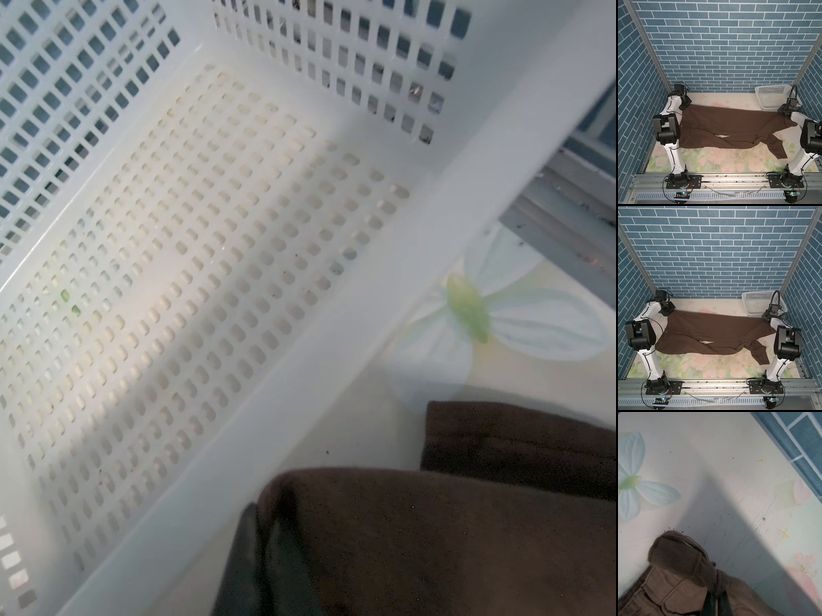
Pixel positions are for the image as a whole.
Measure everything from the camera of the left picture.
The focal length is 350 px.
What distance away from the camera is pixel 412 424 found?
6.33 inches

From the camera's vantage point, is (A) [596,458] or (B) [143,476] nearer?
(A) [596,458]

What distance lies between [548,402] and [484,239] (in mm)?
70

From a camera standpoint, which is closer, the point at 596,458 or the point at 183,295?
the point at 596,458

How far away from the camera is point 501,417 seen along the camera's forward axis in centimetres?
15.6

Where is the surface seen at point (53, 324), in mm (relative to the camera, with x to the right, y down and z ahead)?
(-174, 10, 213)

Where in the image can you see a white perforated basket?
(347, 347)

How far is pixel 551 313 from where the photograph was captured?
0.535ft

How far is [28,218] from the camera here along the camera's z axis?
0.727ft

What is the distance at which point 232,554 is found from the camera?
0.235ft

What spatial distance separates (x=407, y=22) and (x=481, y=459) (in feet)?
0.564

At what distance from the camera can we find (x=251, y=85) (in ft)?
0.736

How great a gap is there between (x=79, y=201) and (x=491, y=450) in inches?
11.21

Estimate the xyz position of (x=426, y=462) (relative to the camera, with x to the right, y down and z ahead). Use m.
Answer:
(0.049, 0.062, 0.156)

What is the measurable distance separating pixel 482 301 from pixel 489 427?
2.01 inches

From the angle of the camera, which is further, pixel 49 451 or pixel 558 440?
pixel 49 451

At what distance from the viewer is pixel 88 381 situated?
0.648ft

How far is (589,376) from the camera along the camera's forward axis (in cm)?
15.5
